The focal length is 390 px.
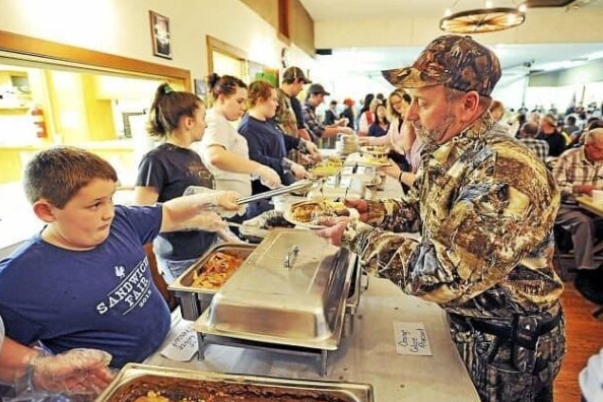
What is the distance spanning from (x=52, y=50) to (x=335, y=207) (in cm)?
125

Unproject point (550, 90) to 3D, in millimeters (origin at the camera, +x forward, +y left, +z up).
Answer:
(14527, -9192, 4064)

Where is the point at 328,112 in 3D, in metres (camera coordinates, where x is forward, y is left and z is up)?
(7.55, -0.52, 1.71)

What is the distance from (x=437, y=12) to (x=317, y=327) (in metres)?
7.61

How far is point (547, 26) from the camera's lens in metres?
7.11

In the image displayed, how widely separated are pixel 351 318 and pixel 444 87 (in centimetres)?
57

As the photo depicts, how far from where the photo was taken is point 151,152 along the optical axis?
1.48 metres

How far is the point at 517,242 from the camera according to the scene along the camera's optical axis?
2.46ft

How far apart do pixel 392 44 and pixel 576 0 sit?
9.63 feet

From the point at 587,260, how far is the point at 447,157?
276 cm

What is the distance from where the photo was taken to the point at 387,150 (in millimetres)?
3857

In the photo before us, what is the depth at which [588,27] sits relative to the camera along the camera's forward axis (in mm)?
7017

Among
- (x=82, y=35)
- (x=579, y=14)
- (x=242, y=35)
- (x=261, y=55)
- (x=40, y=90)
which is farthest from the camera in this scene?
(x=579, y=14)

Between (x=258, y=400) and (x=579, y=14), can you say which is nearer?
(x=258, y=400)

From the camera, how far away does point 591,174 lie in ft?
10.2

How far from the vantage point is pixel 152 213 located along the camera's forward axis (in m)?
1.15

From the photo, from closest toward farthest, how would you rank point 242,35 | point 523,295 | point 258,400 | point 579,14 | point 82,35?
point 258,400
point 523,295
point 82,35
point 242,35
point 579,14

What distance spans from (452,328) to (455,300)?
159mm

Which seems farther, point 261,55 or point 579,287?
point 261,55

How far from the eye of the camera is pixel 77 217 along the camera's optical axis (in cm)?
86

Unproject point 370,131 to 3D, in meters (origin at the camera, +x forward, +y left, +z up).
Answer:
(5.27, -0.92, 0.93)

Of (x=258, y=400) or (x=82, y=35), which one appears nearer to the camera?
(x=258, y=400)

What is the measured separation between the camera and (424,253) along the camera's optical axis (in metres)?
0.81
